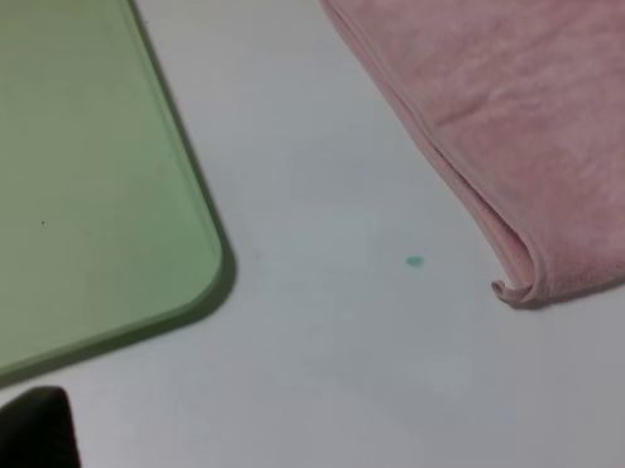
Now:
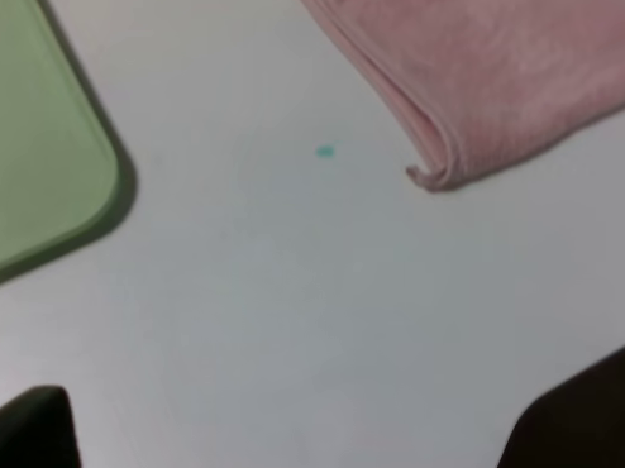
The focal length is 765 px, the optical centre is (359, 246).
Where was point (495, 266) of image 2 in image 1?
[577, 388]
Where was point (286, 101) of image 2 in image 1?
[380, 211]
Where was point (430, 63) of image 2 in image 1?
[522, 187]
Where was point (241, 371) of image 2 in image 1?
[313, 466]
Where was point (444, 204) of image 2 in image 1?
[528, 321]
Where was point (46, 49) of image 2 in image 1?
[168, 150]
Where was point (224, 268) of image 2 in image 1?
[307, 363]
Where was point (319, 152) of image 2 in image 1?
[409, 260]
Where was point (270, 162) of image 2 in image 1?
[360, 266]
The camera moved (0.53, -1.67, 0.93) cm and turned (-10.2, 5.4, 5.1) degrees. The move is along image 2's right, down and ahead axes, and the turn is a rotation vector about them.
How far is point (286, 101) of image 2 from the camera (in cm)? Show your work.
Same point in image 1: (380, 211)
Lens distortion: small
Corrected for the turn = (380, 211) rotated by (10.2, -5.4, -5.1) degrees = (298, 73)
Shift in y = 73 - 101 = -28 px
Pixels from centre = 73 - 246 = -173 px
Depth = (focal length * move down - pixels from centre * move ahead) / shift = (765 * (-1.67) - (-173) * 0.93) / (-28) = (-1277.55 - (-160.89)) / (-28) = -1116.66 / (-28) = 39.9 cm
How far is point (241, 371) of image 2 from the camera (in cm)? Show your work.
Same point in image 1: (313, 466)
Lens distortion: small
Corrected for the turn = (313, 466) rotated by (10.2, -5.4, -5.1) degrees = (256, 332)
Shift in y = 332 - 371 = -39 px
Pixels from centre = 332 - 246 = 86 px
Depth = (focal length * move down - pixels from centre * move ahead) / shift = (765 * (-1.67) - 86 * 0.93) / (-39) = (-1277.55 - 79.98) / (-39) = -1357.53 / (-39) = 34.8 cm
